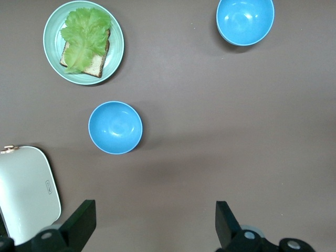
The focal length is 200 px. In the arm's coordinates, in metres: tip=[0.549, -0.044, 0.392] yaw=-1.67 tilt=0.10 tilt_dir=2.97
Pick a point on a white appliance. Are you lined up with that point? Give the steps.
White appliance: at (26, 199)
Where the gripper would land: (166, 124)
Gap right in the picture ≈ -0.321 m
Gap up in the picture ≈ -0.148 m
Picture right, in the arm's axes = (cos(yaw), sin(yaw)) = (cos(-1.67), sin(-1.67)) = (-0.099, -0.995)
Picture up, in the arm's axes = (-sin(yaw), cos(yaw)) = (0.995, -0.099)
Move = gap right · picture right + gap up · picture up = -0.321 · (-0.099, -0.995) + (-0.148) · (0.995, -0.099) = (-0.115, 0.334) m
Target = tip + move = (0.549, -0.044) + (-0.115, 0.334) = (0.434, 0.290) m
Distance to move = √((-0.115)² + 0.334²) = 0.353 m
Lined up (within 0.02 m)? 0.353 ≥ 0.02, so no
